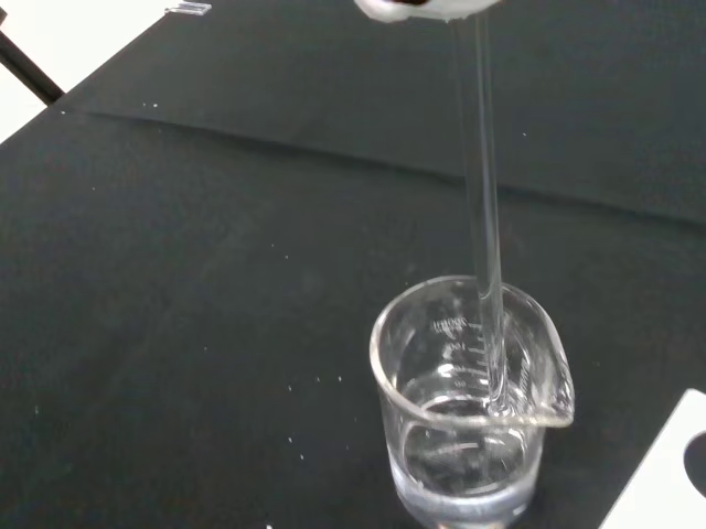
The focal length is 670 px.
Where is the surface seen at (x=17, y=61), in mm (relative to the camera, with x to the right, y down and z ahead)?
(-288, -174, 578)

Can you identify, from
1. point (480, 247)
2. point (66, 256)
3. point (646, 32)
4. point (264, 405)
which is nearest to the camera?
point (264, 405)

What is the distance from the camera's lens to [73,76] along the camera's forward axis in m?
0.615

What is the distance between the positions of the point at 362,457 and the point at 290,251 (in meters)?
0.149

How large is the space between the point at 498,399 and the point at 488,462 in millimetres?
39

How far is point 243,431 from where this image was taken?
13.25 inches

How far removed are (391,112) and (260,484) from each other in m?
0.303

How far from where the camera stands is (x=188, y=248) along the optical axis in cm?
43.4

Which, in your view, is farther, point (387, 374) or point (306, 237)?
point (306, 237)

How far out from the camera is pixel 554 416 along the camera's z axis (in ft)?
0.739

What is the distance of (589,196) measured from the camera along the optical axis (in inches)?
16.73

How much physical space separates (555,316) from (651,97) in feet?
0.722

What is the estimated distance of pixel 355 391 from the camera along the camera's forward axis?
0.345 metres

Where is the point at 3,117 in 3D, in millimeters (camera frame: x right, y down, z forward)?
(-296, -125, 571)

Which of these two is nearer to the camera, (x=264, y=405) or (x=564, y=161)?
(x=264, y=405)

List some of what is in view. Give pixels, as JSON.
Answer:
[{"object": "glass rod", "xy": [484, 231]}]

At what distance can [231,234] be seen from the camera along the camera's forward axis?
17.26 inches

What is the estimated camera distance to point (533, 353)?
0.254 metres
